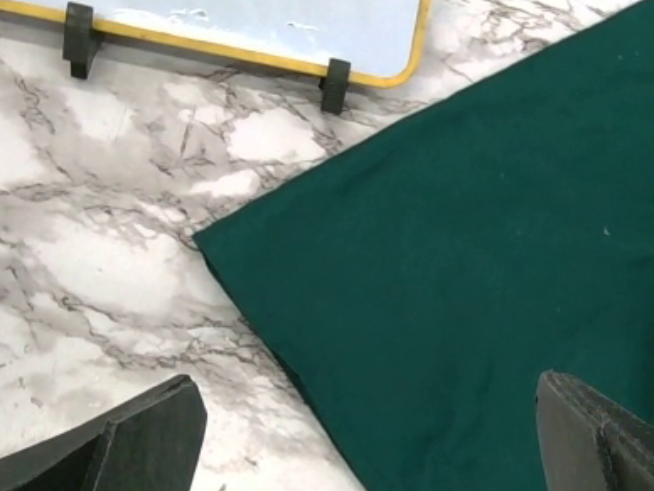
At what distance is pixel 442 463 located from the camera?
34.6 centimetres

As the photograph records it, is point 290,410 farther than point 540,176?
No

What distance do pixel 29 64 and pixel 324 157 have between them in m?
0.18

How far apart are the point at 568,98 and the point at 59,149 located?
32.9 centimetres

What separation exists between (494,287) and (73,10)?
28.3 cm

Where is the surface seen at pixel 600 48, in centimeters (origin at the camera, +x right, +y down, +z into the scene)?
(20.1, -14.5, 47.8)

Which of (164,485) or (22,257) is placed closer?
(164,485)

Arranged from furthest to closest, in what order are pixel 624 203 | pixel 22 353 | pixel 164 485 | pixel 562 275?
pixel 624 203, pixel 562 275, pixel 22 353, pixel 164 485

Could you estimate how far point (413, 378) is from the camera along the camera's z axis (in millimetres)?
363

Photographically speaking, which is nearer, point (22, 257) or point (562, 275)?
point (22, 257)

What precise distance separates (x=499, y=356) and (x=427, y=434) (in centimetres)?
6.5

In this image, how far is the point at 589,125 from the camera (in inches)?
17.77

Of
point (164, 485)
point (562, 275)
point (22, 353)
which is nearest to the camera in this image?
point (164, 485)

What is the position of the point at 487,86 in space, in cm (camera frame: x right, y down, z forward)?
(10.9, -10.7, 44.9)

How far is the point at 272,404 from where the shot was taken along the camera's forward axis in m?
0.35

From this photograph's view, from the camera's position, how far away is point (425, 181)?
414mm

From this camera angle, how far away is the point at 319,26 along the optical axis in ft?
1.33

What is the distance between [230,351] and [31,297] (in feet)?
0.35

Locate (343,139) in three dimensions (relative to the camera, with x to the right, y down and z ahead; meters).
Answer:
(0.011, -0.067, 0.428)

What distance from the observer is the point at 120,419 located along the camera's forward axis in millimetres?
113

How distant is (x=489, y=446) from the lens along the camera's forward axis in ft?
1.16

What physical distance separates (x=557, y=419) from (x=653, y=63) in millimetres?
442

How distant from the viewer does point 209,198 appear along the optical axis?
0.40m
